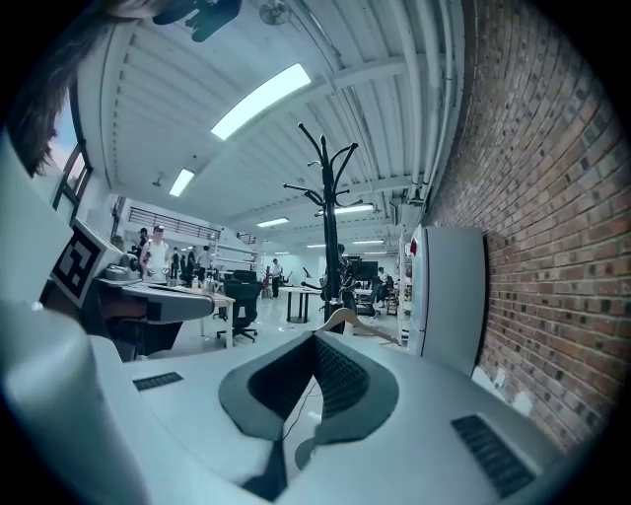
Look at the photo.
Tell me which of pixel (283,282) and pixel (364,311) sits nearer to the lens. Pixel (364,311)
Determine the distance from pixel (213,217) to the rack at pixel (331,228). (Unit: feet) 17.1 feet
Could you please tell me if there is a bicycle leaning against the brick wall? No, there isn't.
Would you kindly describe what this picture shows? It is a fisheye view of a bright indoor workspace with a brick wall, a black coat stand, a hanger, desks, chairs and several people in the background.
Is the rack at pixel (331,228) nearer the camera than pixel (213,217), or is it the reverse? The rack at pixel (331,228)
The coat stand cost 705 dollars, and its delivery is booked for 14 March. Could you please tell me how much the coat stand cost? The coat stand cost 705 dollars.
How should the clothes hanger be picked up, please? Grip it gently by one arm.
